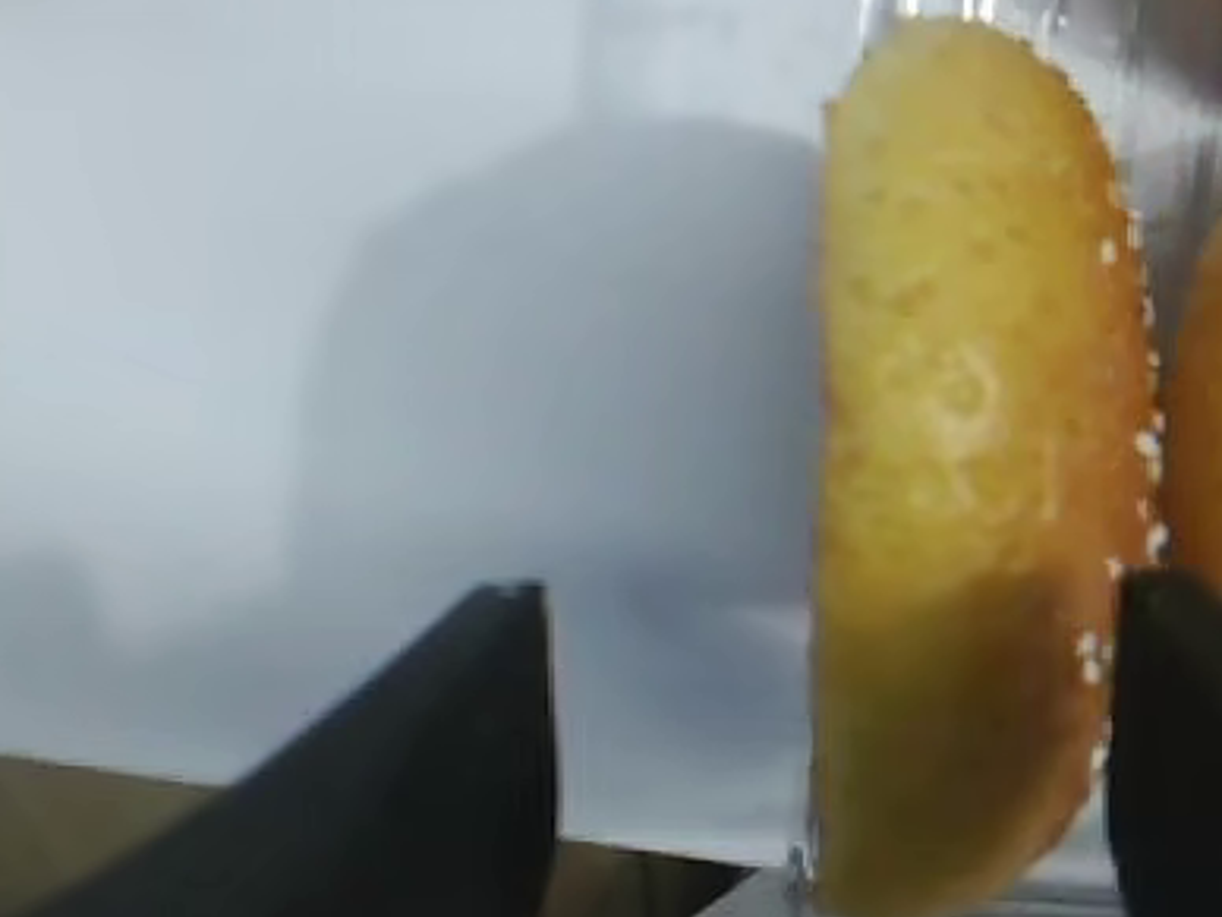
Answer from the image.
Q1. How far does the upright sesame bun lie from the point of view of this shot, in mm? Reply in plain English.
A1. Looks like 126 mm.

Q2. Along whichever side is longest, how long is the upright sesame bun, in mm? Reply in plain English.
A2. Somewhere around 79 mm.

